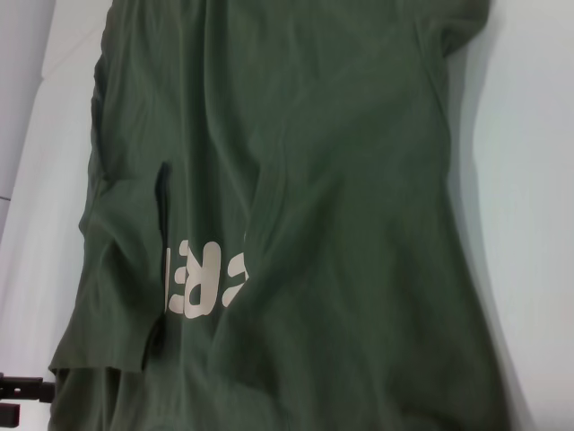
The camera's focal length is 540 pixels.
[INFO] nearer to lens (the spot at pixel <269, 324> / the spot at pixel <108, 367>): the spot at pixel <269, 324>
[INFO] distant one of the shirt seen at <296, 224>, the spot at pixel <185, 360>: the spot at pixel <185, 360>
[INFO] distance camera to the spot at pixel <200, 15>: 0.460 m
[INFO] camera-to-spot at pixel <237, 413> distance: 0.298 m
[INFO] straight-line distance the shirt seen at <296, 224> to the spot at pixel <108, 367>: 0.225 m
[INFO] depth at the spot at pixel <337, 293>: 0.266 m
